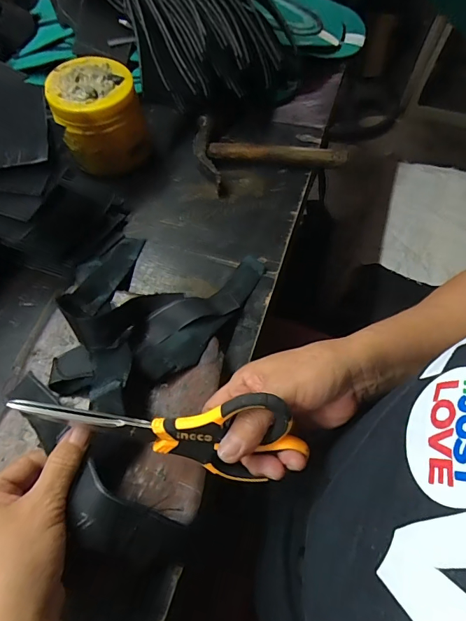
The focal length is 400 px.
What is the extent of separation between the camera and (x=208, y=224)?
458 millimetres

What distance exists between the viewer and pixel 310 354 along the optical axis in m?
0.281

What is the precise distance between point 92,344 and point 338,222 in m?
0.770

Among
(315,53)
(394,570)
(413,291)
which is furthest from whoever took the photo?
(413,291)

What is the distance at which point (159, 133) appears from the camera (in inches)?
19.47

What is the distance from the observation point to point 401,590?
184mm

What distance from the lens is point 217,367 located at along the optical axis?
34.7cm

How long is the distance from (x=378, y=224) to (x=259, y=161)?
0.353 m

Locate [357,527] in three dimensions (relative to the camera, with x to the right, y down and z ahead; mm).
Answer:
(73, 128, 235)

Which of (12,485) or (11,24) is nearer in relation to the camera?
(12,485)

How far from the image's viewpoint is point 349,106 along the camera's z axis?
1.611 metres

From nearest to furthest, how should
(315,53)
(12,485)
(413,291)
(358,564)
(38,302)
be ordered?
(358,564), (12,485), (38,302), (315,53), (413,291)

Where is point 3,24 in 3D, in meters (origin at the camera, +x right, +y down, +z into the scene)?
(-0.333, -0.415, 0.581)

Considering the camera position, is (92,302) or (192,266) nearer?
(92,302)

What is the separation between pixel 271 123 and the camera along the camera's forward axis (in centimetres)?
52.8

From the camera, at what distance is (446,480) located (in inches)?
7.87

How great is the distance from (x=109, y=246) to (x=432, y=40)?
1534 mm

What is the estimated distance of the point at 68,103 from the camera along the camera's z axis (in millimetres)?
416

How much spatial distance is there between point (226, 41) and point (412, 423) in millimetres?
447

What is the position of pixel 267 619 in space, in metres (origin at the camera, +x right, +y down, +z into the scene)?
(0.029, 0.258, 0.335)

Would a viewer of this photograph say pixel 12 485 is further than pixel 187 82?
No

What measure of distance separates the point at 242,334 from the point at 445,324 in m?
0.173

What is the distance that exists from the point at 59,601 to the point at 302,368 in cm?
19.4
